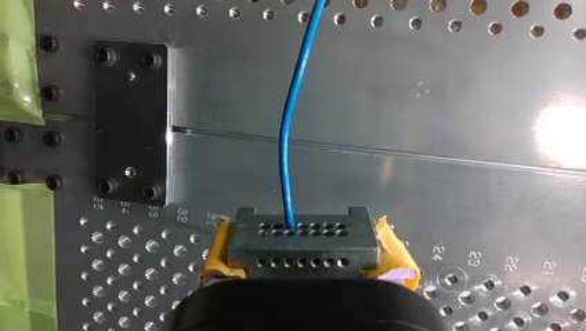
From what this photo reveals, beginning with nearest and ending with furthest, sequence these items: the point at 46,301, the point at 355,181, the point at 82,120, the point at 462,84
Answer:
1. the point at 462,84
2. the point at 355,181
3. the point at 82,120
4. the point at 46,301

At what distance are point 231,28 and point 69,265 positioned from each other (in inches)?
7.82

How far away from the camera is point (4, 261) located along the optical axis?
0.30 m

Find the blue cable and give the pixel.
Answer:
(285, 138)

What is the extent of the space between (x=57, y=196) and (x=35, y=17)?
0.381ft

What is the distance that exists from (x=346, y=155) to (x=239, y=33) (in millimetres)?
93

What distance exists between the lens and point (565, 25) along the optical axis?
0.682ft

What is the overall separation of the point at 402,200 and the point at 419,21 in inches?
3.87

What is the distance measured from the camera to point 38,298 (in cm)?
30.4

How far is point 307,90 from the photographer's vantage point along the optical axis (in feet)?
0.78

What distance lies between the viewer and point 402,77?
0.23 metres

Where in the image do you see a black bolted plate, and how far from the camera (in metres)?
[130, 120], 0.259 metres

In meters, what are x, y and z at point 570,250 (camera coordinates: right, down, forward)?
(0.151, 0.040, 0.229)

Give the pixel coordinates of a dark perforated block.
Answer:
(304, 242)

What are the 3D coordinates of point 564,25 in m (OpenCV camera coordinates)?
(0.135, -0.076, 0.208)

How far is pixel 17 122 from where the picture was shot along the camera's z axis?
0.28 meters

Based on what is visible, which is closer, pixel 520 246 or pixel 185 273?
pixel 520 246

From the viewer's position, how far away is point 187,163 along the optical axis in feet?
0.86

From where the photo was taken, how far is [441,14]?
21.8 cm

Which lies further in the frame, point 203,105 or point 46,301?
point 46,301
